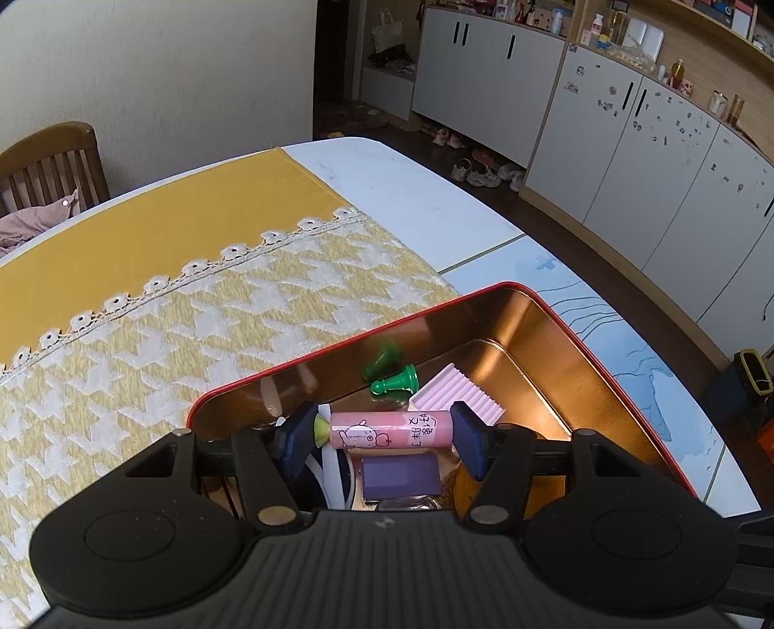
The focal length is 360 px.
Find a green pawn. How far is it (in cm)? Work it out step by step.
Location: (394, 382)
Endpoints: (378, 395), (417, 376)
Apparent size = √((417 - 378)² + (395 - 376)²) = 43 px
Physical size ≈ 2.4 cm
Distance from the camera = focal length × physical size / apparent size = 360 × 2.4 / 43 = 20.1 cm
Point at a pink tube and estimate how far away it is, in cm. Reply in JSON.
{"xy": [387, 429], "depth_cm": 14.2}
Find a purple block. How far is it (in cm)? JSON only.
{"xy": [401, 477], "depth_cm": 15.6}
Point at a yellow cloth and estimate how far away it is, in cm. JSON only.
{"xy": [193, 271], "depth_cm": 25.1}
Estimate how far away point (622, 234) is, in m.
1.47
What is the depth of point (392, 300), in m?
0.26
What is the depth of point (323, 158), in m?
0.39
